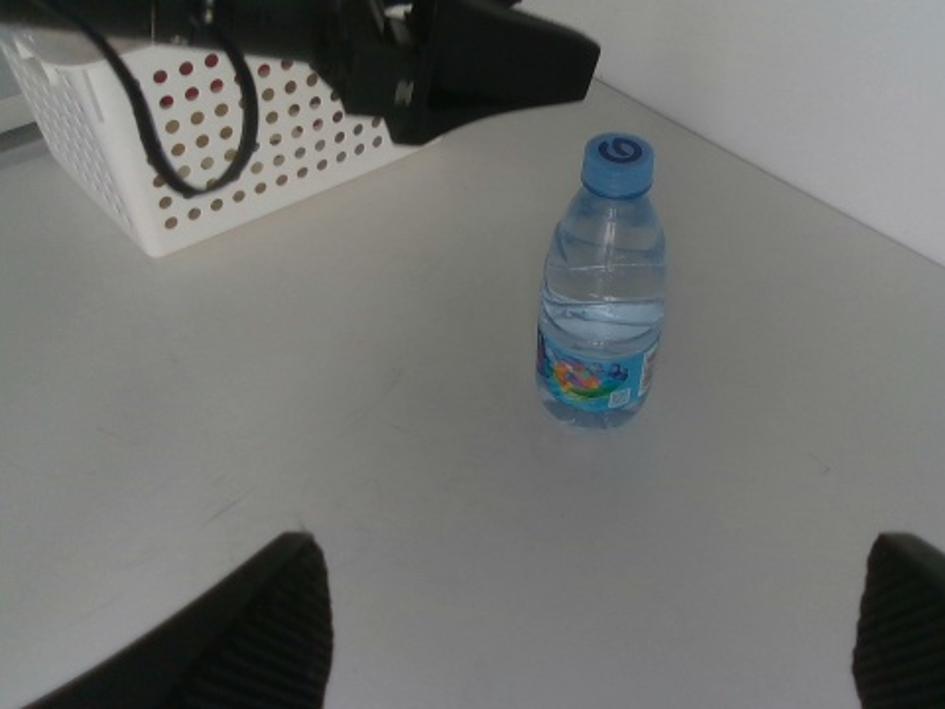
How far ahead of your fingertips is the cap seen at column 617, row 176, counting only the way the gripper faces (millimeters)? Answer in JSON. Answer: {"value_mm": 297}
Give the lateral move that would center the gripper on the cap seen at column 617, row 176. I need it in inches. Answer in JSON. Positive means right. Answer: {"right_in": 0.8}
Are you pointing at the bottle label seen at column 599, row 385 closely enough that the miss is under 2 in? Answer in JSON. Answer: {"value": false}
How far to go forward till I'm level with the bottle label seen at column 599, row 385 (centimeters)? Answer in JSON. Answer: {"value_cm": 33.0}
